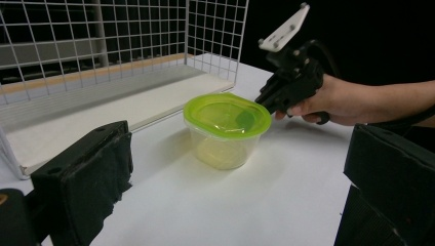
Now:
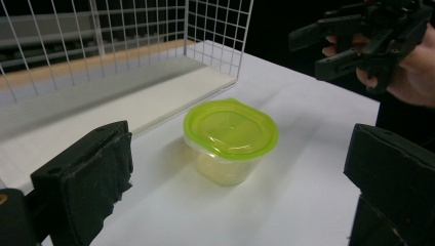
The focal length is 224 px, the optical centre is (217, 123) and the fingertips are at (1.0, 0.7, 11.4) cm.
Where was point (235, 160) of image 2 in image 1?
[231, 138]
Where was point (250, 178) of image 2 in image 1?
[248, 164]
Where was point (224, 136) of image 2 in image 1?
[221, 121]
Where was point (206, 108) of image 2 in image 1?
[205, 100]
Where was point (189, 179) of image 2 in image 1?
[188, 165]
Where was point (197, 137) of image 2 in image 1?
[196, 121]
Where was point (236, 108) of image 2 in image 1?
[232, 100]
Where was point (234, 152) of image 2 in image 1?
[230, 133]
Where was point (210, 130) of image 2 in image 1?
[208, 117]
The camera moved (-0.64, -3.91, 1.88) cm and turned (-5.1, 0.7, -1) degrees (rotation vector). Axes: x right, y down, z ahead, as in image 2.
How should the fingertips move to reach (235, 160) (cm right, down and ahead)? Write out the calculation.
Same point in image 1: (231, 138)
Lens distortion: small
With the camera's turn undone = (231, 138) rotated by (5.1, -0.7, 1) degrees = (228, 118)
Parallax in y = 118 - 160 = -42 px
Pixels from centre = 118 - 123 = -5 px
Depth = (focal length × move down - pixels from centre × move ahead) / parallax = (224 × (-3.91) - (-5) × 1.88) / (-42) = (-875.84 - (-9.4)) / (-42) = -866.44 / (-42) = 20.6 cm
Right of the camera = (x - centre x) × depth / focal length = (235 - 217) × 20.6 / 224 = 1.7 cm
Down from the camera = (y - centre y) × depth / focal length = (160 - 123) × 20.6 / 224 = 3.4 cm
Offset = (right, down, depth) - fingertips = (1.7, 3.4, 20.6) - (1.0, 0.7, 11.4) = (0.7, 2.7, 9.2) cm
Is that point where the fingertips would close? no
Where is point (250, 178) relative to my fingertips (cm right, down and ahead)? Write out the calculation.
Same point in image 1: (248, 164)
Lens distortion: small
With the camera's turn undone = (248, 164) rotated by (5.1, -0.7, 1) degrees = (244, 144)
Parallax in y = 144 - 178 = -34 px
Pixels from centre = 144 - 123 = 21 px
Depth = (focal length × move down - pixels from centre × move ahead) / parallax = (224 × (-3.91) - 21 × 1.88) / (-34) = (-875.84 - 39.48) / (-34) = -915.32 / (-34) = 26.9 cm
Right of the camera = (x - centre x) × depth / focal length = (250 - 217) × 26.9 / 224 = 4.0 cm
Down from the camera = (y - centre y) × depth / focal length = (178 - 123) × 26.9 / 224 = 6.6 cm
Offset = (right, down, depth) - fingertips = (4.0, 6.6, 26.9) - (1.0, 0.7, 11.4) = (3.0, 5.9, 15.5) cm
Is that point where the fingertips would close? no
